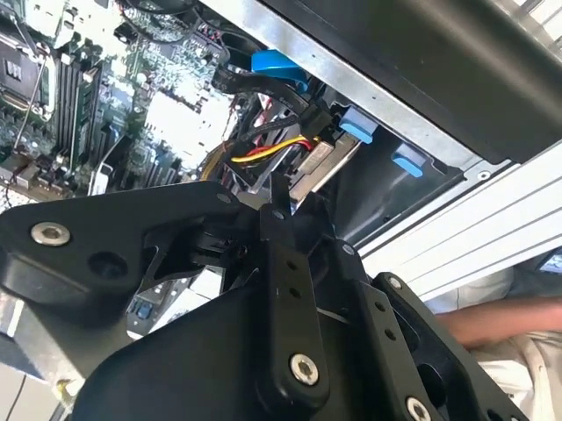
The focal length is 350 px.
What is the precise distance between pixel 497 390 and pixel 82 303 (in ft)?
0.317

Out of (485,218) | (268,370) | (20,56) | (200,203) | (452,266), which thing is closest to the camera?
(268,370)

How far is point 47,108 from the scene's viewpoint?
0.375 meters

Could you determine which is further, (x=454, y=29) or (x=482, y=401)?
(x=454, y=29)

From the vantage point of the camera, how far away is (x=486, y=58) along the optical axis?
4.72 inches

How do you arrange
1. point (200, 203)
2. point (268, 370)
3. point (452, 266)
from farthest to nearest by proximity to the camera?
1. point (452, 266)
2. point (200, 203)
3. point (268, 370)

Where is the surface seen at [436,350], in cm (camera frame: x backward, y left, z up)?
(-9.4, -4.3, -3.8)

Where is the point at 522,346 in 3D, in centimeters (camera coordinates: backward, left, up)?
(-67.7, -47.8, -26.9)

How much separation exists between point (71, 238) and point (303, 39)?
101 millimetres

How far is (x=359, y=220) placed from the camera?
235 mm

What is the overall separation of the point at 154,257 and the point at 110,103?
1.064 ft

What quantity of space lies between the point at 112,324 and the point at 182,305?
0.904 feet

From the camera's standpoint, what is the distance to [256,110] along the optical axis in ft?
0.936

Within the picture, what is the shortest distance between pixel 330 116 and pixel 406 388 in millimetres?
105

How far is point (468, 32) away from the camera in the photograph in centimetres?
11.6

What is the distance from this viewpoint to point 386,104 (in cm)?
13.8

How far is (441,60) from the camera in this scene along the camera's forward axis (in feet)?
0.398

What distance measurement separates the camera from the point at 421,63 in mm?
124

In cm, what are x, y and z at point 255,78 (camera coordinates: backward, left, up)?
(-12.5, 0.9, 4.8)

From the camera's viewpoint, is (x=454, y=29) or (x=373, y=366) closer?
(x=373, y=366)

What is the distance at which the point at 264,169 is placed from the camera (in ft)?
0.661

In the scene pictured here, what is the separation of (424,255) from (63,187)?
49.5 centimetres

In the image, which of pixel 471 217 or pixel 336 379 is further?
pixel 471 217
